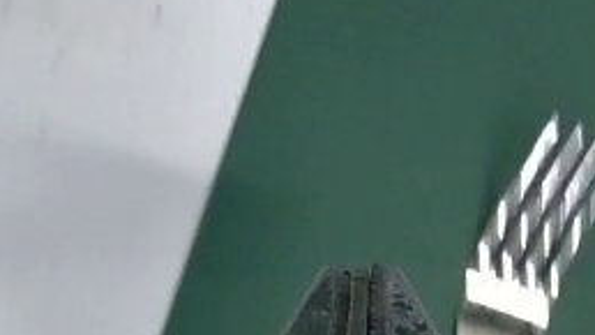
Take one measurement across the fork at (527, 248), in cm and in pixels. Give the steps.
Physical size ≈ 2.5 cm
Edge pixels: (484, 228), (567, 268)
Size in pixels = √((567 - 484)² + (268 - 228)²) = 92 px
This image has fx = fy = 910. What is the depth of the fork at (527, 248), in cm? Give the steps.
Distance from the camera = focal length · physical size / size in pixels = 910 · 2.5 / 92 = 24.7 cm
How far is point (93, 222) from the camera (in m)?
0.216
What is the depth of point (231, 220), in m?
0.222
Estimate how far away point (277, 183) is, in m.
0.225
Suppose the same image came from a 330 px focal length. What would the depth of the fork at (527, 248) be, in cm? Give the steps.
Distance from the camera = focal length · physical size / size in pixels = 330 · 2.5 / 92 = 9.0 cm
